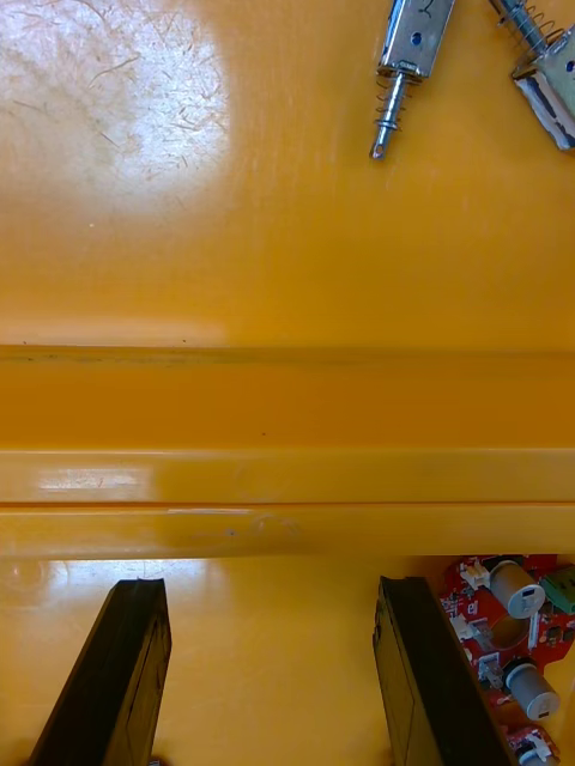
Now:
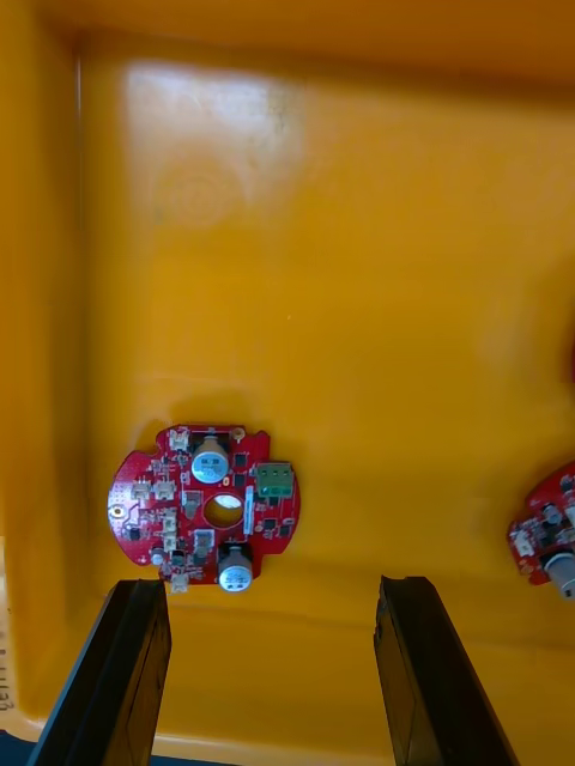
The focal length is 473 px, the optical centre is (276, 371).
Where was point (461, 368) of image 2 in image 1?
[302, 668]
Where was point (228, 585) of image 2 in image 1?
out of view
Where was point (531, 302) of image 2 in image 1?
[354, 613]
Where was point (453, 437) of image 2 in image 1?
[308, 718]
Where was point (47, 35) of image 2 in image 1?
out of view
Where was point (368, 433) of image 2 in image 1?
[227, 725]
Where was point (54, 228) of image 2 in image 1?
out of view
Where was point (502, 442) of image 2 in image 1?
[356, 717]
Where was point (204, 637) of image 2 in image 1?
out of view
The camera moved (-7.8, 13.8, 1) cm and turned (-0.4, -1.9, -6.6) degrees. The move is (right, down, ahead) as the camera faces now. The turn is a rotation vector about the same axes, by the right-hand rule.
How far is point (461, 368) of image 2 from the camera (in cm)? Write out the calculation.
Same point in image 1: (302, 668)
Lens distortion: small
With the camera's turn undone = (302, 668) rotated by (0.4, 1.9, 6.6) degrees = (284, 666)
Disparity in y = 666 - 368 = 298 px
Pixels from centre = 666 - 371 = 295 px
Depth = (focal length * move down - pixels from centre * move ahead) / disparity = (473 * 13.8 - 295 * 1) / 298 = (6527.4 - 295) / 298 = 6232.4 / 298 = 20.9 cm
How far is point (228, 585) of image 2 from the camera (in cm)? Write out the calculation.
Same point in image 1: out of view, so can't triangulate
Estimated depth ~ 22.4 cm
